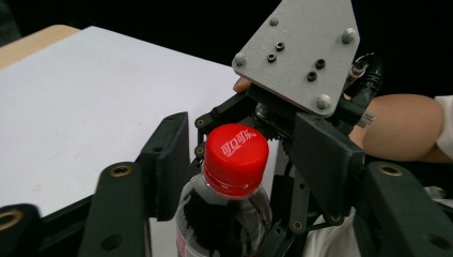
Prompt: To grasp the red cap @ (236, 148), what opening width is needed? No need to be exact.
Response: about 3cm

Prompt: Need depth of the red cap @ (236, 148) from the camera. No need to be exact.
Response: about 11cm

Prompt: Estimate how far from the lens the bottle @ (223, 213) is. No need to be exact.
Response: about 12cm

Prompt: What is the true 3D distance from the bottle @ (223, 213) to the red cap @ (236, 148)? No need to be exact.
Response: about 4cm

